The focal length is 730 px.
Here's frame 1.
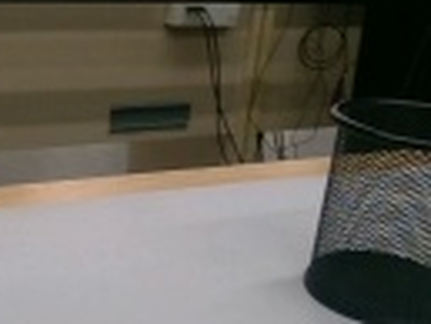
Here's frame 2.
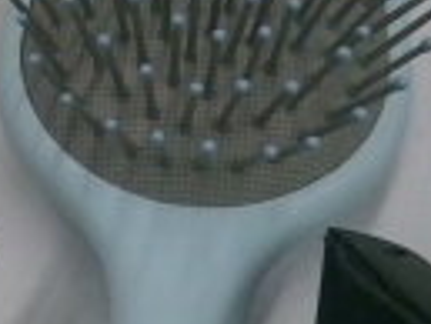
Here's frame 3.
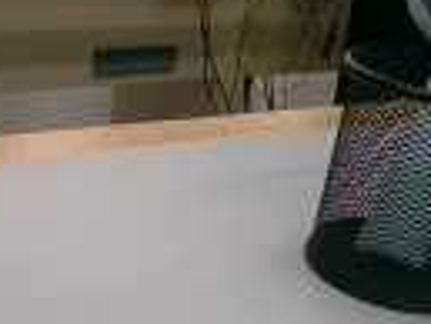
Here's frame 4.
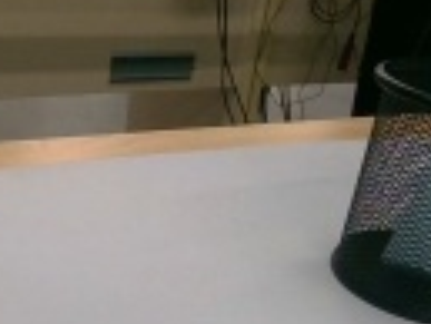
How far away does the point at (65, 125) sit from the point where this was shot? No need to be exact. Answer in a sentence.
The image puts the point at (65, 125) at a depth of 223cm.
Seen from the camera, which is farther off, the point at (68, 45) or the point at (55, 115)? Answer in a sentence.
Between the point at (68, 45) and the point at (55, 115), the object deeper in the scene is the point at (55, 115).
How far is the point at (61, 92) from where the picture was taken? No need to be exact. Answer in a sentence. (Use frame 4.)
The range from the camera to the point at (61, 92) is 157cm.
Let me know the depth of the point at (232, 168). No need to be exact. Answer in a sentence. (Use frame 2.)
The image puts the point at (232, 168) at a depth of 10cm.
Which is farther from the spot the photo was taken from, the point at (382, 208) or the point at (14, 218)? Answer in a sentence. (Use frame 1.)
Between the point at (382, 208) and the point at (14, 218), the more distant from the lens is the point at (14, 218).
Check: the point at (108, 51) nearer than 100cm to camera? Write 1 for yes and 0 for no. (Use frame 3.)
0
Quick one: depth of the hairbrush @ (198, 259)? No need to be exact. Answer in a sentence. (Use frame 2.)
As far as I can tell, the hairbrush @ (198, 259) is 10cm from the camera.
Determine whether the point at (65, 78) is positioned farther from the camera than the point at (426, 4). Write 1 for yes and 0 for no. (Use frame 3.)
1
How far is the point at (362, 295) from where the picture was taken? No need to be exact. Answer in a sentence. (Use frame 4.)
The point at (362, 295) sits 35cm from the camera.
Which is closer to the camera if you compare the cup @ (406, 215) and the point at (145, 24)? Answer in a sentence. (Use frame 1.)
The cup @ (406, 215) and the point at (145, 24) differ in depth, and the closer of them is the cup @ (406, 215).
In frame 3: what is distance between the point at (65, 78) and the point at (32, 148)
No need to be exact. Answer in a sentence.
A straight line from the point at (65, 78) to the point at (32, 148) would be 111cm long.
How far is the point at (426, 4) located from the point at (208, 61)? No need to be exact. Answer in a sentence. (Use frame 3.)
The distance of the point at (426, 4) from the point at (208, 61) is about 142cm.
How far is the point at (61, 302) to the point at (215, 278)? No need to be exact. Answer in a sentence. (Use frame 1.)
Between the point at (61, 302) and the point at (215, 278), the distance is 9cm.
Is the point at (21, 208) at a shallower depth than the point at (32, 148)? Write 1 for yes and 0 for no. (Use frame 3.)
1
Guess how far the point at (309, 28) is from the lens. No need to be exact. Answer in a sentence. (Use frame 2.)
The point at (309, 28) sits 10cm from the camera.
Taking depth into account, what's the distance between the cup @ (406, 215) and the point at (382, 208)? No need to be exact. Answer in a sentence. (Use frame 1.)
Measured in 3D, the distance from the cup @ (406, 215) to the point at (382, 208) is 1cm.
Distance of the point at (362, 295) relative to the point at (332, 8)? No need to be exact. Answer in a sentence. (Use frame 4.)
The Euclidean distance from the point at (332, 8) to the point at (362, 295) measures 158cm.
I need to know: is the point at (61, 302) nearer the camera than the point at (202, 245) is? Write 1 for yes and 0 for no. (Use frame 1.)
1
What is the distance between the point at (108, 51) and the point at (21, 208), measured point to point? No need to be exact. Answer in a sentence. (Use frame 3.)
Measured point to point, the point at (108, 51) and the point at (21, 208) are 127cm apart.
